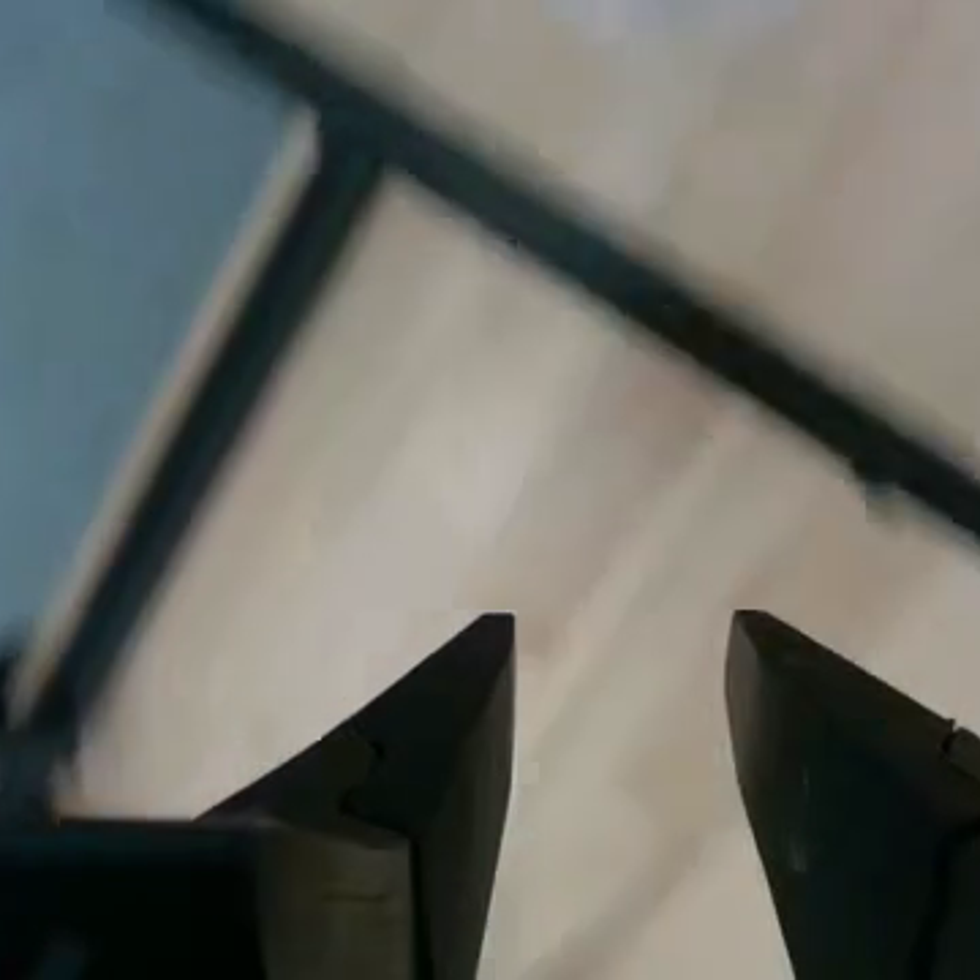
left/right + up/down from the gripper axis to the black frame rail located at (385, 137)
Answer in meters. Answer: 0.037 m left, then 0.062 m up
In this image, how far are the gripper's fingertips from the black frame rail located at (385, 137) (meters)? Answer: 0.093 m
